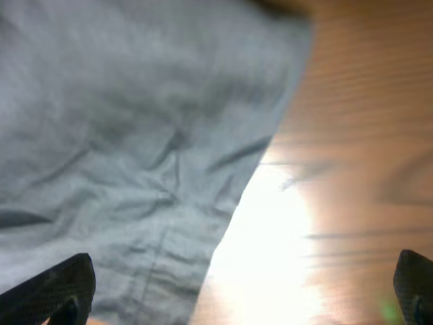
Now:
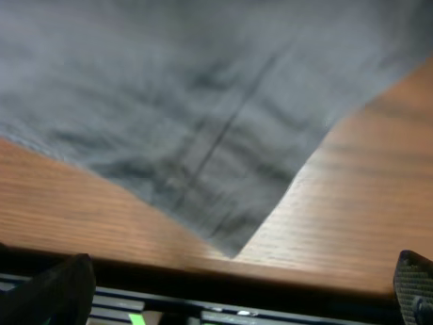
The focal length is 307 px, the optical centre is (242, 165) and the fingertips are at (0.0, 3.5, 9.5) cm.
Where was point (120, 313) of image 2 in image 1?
out of view
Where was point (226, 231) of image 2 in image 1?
out of view
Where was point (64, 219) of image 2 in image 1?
out of view
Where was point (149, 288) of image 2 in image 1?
out of view
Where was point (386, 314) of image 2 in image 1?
out of view
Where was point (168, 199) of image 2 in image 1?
[128, 321]
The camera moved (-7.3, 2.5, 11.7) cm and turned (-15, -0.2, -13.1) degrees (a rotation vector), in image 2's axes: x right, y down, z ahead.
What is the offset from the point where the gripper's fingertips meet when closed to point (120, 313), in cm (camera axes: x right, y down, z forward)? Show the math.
In image 1: out of view, so can't triangulate
Estimated depth ≈ 24.9 cm
Right of the camera = (x - centre x) * depth / focal length = (120 - 242) * 24.9 / 307 = -9.9 cm
Down from the camera = (y - centre y) * depth / focal length = (313 - 165) * 24.9 / 307 = 12.0 cm
From the fingertips = (right, down, depth) - fingertips = (-9.9, 12.0, 24.9) - (0.0, 3.5, 9.5) = (-9.9, 8.5, 15.4) cm
Between the fingers? no
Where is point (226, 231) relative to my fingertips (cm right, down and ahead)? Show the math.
In image 1: out of view, so can't triangulate
Estimated depth ≈ 19.8 cm
Right of the camera = (x - centre x) * depth / focal length = (226 - 242) * 19.8 / 307 = -1.0 cm
Down from the camera = (y - centre y) * depth / focal length = (231 - 165) * 19.8 / 307 = 4.3 cm
From the fingertips = (right, down, depth) - fingertips = (-1.0, 4.3, 19.8) - (0.0, 3.5, 9.5) = (-1.0, 0.8, 10.3) cm
Between the fingers? no
